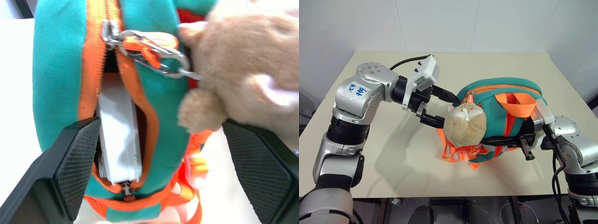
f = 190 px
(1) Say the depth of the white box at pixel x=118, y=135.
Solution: 10.8 centimetres
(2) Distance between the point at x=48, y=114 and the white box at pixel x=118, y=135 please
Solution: 3.9 centimetres
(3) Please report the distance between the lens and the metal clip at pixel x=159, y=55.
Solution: 8.8 centimetres
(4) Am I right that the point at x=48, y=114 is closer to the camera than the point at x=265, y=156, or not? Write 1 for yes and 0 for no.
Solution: 0
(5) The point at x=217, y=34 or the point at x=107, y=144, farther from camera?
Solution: the point at x=107, y=144
